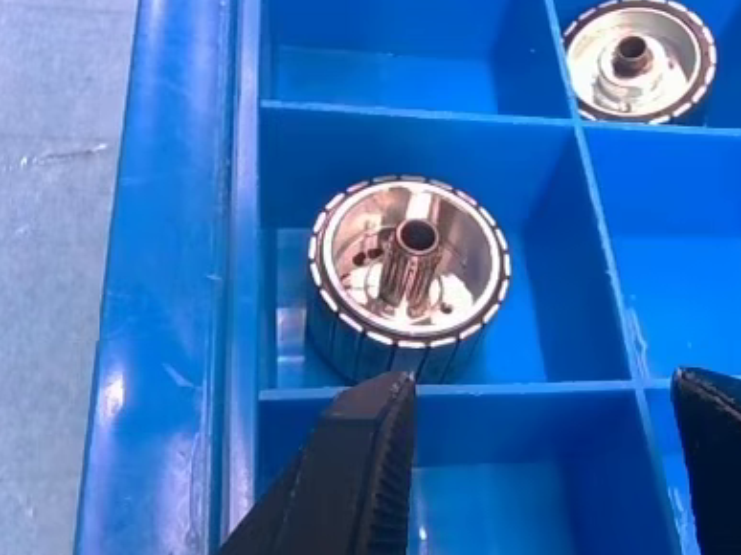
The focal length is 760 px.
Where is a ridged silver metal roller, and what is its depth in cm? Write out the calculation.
Position in the image: (410, 261)
Opposite edges: (309, 279), (510, 279)
Apparent size = 510 − 309 = 201 px
Real size ≈ 3.5 cm
Depth = focal length × real size / apparent size = 760 × 3.5 / 201 = 13.2 cm
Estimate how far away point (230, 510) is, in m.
0.089
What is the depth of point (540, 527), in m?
0.143
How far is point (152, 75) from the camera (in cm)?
10.9
